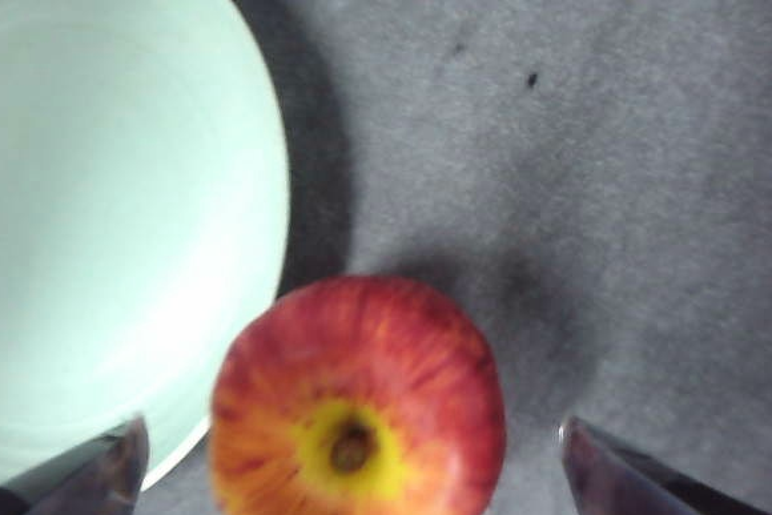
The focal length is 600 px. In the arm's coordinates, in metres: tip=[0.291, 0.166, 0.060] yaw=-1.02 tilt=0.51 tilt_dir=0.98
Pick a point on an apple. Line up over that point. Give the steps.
Apple: at (358, 429)
Where the gripper would land: (358, 433)
Error right in the picture ≈ 0.002 m
Error up in the picture ≈ 0.002 m
Picture right, in the arm's axes = (cos(yaw), sin(yaw)) = (cos(-1.02), sin(-1.02)) = (0.523, -0.852)
Picture up, in the arm's axes = (-sin(yaw), cos(yaw)) = (0.852, 0.523)
Move = error right × picture right + error up × picture up = 0.002 × (0.523, -0.852) + 0.002 × (0.852, 0.523) = (0.003, -0.001) m
Target = tip + move = (0.291, 0.166) + (0.003, -0.001) = (0.294, 0.165) m
Distance to move = √(0.003² + (-0.001)²) = 0.003 m
Lined up already (within 0.02 m)? 0.003 < 0.02, so yes
